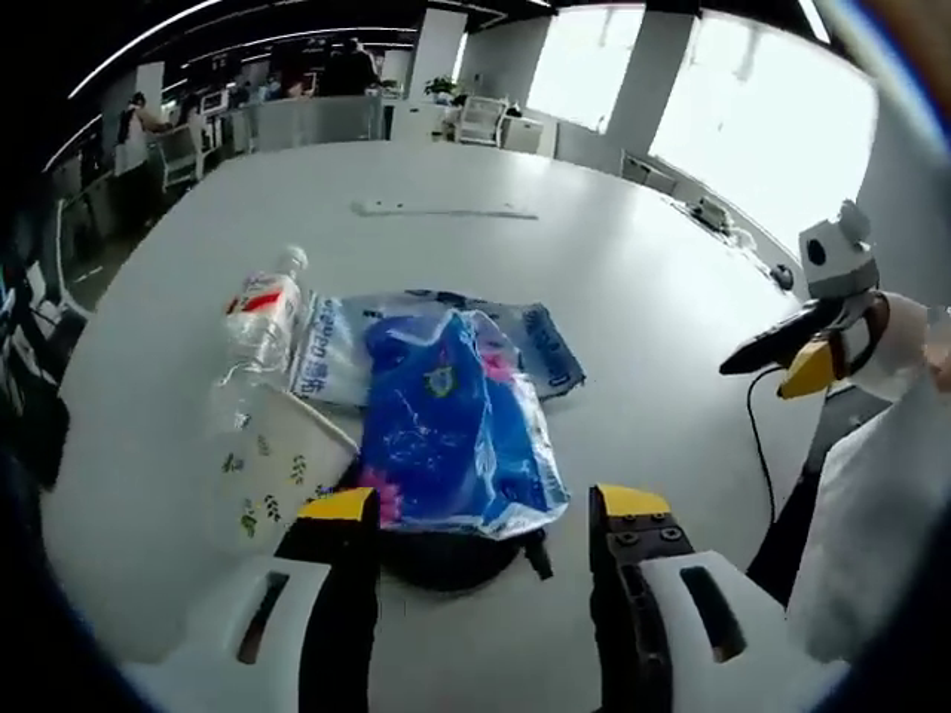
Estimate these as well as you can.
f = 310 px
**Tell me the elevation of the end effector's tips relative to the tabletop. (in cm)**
about 6.5 centimeters

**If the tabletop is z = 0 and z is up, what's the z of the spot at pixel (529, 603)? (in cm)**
about 0.0 centimeters

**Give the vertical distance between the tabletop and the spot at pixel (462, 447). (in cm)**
about 4.4 centimeters

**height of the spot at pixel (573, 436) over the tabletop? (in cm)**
about 0.0 centimeters

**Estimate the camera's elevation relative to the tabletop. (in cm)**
about 18.9 centimeters

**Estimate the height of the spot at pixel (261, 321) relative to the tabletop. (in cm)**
about 4.8 centimeters

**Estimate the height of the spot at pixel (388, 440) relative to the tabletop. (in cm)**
about 3.1 centimeters

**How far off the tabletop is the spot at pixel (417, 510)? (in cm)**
about 3.4 centimeters

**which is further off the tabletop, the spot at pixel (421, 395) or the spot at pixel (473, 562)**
the spot at pixel (421, 395)

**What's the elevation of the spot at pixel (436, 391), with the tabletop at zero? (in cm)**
about 4.3 centimeters

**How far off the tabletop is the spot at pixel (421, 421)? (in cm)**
about 3.7 centimeters

